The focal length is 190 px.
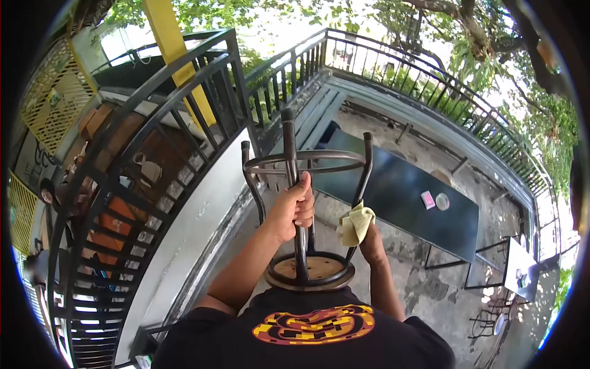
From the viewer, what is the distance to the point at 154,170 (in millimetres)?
1039

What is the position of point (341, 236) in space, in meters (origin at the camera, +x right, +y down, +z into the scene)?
(0.119, 0.128, 0.477)

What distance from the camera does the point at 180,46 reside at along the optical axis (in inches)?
17.60

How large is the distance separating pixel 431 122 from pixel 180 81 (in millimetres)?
2318

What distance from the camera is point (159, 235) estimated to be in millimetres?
667

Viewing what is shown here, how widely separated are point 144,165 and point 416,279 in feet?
8.197

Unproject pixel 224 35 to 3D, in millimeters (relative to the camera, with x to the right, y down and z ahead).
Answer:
(-271, -577, 502)

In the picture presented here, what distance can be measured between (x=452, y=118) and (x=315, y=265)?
2.261 m

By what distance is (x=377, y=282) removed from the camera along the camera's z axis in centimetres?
43.0

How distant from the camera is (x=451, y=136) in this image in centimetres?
158.4

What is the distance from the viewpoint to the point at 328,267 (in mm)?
506

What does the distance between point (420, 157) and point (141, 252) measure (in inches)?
102.21

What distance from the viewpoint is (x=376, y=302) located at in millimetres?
422

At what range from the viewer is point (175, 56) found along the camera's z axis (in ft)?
1.409

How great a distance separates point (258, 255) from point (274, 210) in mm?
100

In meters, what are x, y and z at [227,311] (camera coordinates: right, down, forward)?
(-0.143, 0.258, 0.317)

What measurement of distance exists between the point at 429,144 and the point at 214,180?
241.5cm

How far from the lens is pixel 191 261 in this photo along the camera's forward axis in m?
1.066
